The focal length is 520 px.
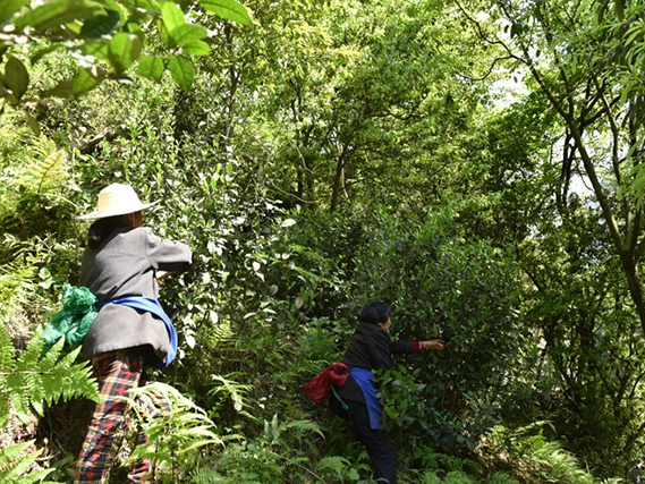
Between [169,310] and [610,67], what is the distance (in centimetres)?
441

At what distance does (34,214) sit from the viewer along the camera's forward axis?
4.96 m

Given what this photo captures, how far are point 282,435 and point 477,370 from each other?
6.74 feet

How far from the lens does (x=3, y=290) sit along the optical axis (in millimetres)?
3899

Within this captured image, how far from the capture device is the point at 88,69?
864mm

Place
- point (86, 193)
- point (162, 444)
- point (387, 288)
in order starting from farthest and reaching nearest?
point (387, 288) > point (86, 193) > point (162, 444)

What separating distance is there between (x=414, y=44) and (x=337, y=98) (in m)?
1.84

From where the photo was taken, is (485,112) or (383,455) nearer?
(383,455)

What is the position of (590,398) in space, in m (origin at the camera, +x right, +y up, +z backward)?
(5.25, -3.07, -10.27)

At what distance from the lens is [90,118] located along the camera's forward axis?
6.24 m

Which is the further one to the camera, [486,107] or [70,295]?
[486,107]

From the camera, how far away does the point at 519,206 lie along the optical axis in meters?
11.2

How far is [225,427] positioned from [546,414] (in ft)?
17.9

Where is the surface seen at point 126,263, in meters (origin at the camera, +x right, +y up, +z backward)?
(-1.37, -0.15, -3.57)

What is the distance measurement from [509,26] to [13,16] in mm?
8627

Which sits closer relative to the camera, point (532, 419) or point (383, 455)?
point (383, 455)

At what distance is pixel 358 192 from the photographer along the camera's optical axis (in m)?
11.8

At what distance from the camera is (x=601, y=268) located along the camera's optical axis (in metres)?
10.1

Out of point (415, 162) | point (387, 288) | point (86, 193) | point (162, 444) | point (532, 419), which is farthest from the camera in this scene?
point (415, 162)

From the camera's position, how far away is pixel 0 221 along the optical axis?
5.00m

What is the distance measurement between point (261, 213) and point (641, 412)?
10.2 meters

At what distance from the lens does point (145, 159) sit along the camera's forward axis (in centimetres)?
451

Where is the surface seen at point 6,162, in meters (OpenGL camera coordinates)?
(-3.53, 0.89, -5.66)
